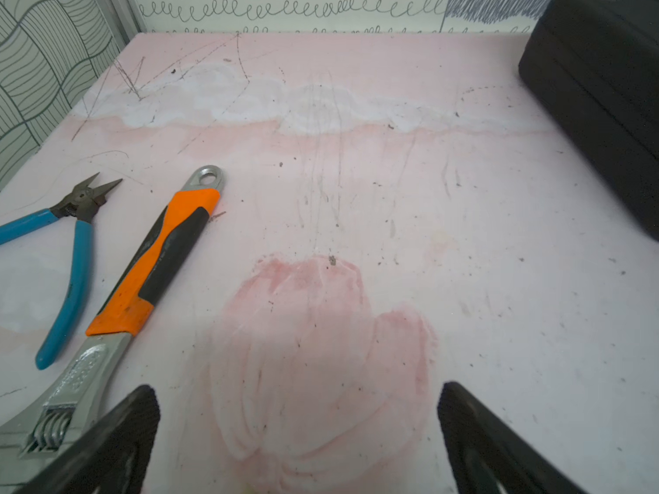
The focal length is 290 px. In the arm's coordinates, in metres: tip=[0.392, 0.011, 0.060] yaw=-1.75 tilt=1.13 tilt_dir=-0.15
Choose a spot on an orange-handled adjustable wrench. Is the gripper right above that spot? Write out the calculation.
Orange-handled adjustable wrench: at (152, 270)
Where the gripper would land: (304, 423)
Error right in the picture: about -0.082 m
Error up in the picture: about 0.066 m
Picture right, in the arm's axes = (cos(yaw), sin(yaw)) = (cos(-1.75), sin(-1.75)) = (-0.178, -0.984)
Picture up, in the arm's axes = (-sin(yaw), cos(yaw)) = (0.984, -0.178)
Move = error right * picture right + error up * picture up = -0.082 * (-0.178, -0.984) + 0.066 * (0.984, -0.178) = (0.080, 0.069) m
New position = tip + move = (0.392, 0.011) + (0.080, 0.069) = (0.472, 0.080) m
Length of the move = sqrt(0.080^2 + 0.069^2) = 0.106 m
Lined up (within 0.02 m)? 0.106 >= 0.02, so no
